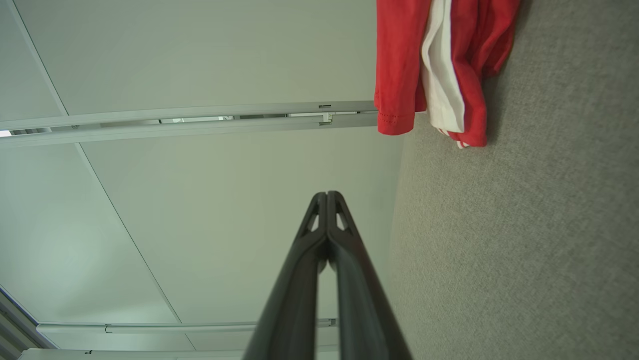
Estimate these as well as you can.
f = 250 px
**Question:** As seen in the photo, which lies farther from the camera: the point at 272,124 or the point at 243,145?
**Answer:** point at 243,145

**Question:** As seen in the photo, which lies farther from the camera: the point at 73,153 or the point at 283,49?
**Answer:** point at 73,153

**Question:** Measure the straight-line distance from the point at 272,124 to the point at 243,145. (Unit: centimetres) Roughly is fine.
**Answer:** 17

**Question:** Roughly how far is the point at 73,153 from the point at 132,105 in the actual scene? (Unit: centimetres) Roughly is fine.
**Answer:** 25

**Question:** What distance is the point at 287,94 from the camera at? (Unit: centimetres) Roughly is fine.
**Answer:** 64

**Question:** How much is the distance from the point at 283,49 to the point at 287,94? (Unit: centimetres) Roughly is fine.
**Answer:** 11

**Question:** Along the viewing direction, how far away is the point at 194,96? (Unit: centimetres) Roughly is fine.
**Answer:** 62

**Question:** depth of the point at 132,105
(Unit: centimetres) Roughly is fine.
**Answer:** 61

